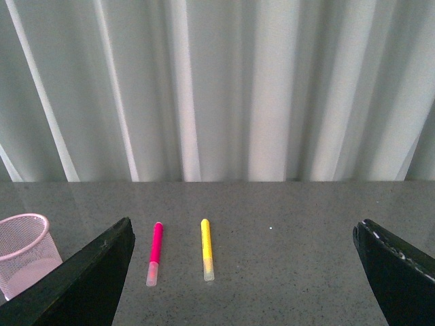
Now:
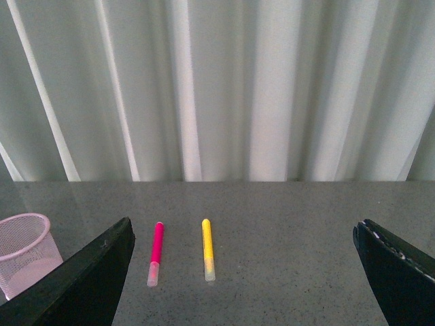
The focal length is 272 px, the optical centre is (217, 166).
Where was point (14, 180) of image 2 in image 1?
[13, 181]
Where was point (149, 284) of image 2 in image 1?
[148, 284]
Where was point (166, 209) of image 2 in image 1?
[165, 209]
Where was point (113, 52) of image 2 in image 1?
[112, 53]
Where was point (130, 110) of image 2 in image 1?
[129, 110]
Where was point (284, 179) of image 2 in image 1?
[283, 179]
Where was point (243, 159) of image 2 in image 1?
[242, 159]
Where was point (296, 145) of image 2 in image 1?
[295, 145]
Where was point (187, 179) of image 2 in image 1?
[186, 179]
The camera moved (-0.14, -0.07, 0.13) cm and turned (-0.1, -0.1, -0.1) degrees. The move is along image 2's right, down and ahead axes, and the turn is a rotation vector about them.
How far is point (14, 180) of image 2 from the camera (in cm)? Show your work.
Match in image 1: (13, 181)
Lens distortion: small
Corrected for the turn = (13, 181) rotated by (0.1, 0.1, 0.1) degrees = (14, 180)
Parallax in x = 14 − 14 = 0 px, too small to triangulate
Depth by eye ≈ 69.5 cm
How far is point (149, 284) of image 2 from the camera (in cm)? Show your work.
Match in image 1: (148, 284)
Lens distortion: small
Corrected for the turn = (148, 284) rotated by (0.1, 0.1, 0.1) degrees = (148, 283)
Parallax in x = 148 − 149 = -1 px, too small to triangulate
Depth by eye ≈ 41.2 cm
